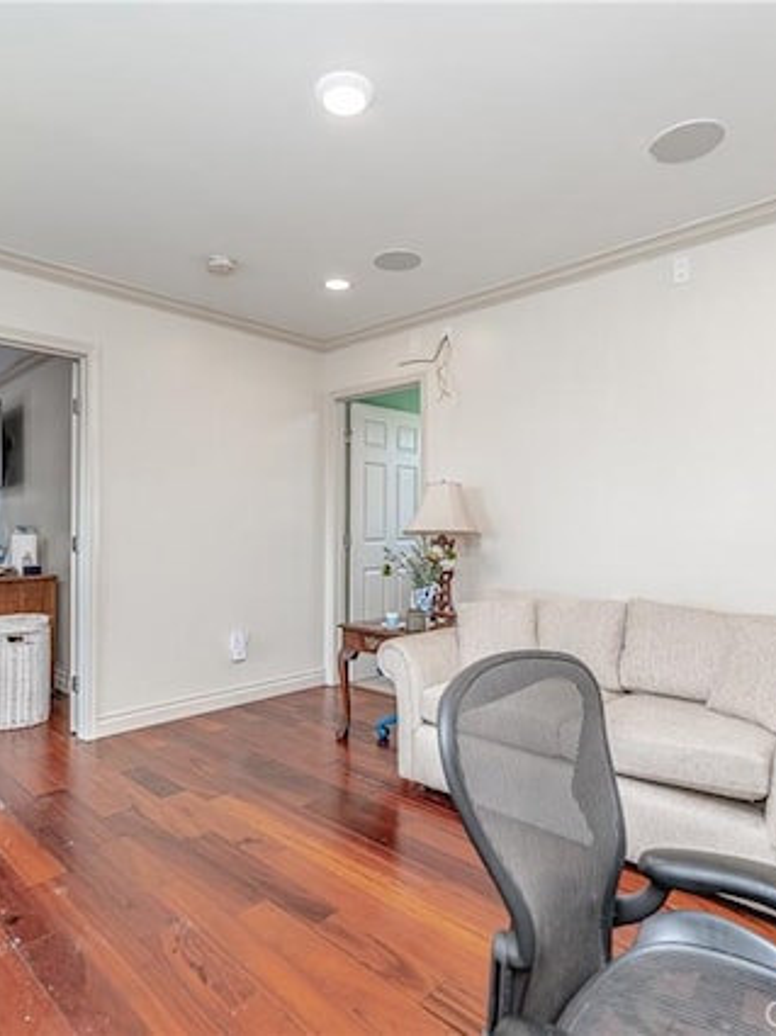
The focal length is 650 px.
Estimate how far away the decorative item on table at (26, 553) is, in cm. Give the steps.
Opposite edges: (24, 526), (24, 575)
Physical size: about 36.5 cm
Size in the image = 575 - 526 = 49 px
Distance from the camera = focal length * physical size / size in the image = 650 * 36.5 / 49 = 484.2 cm
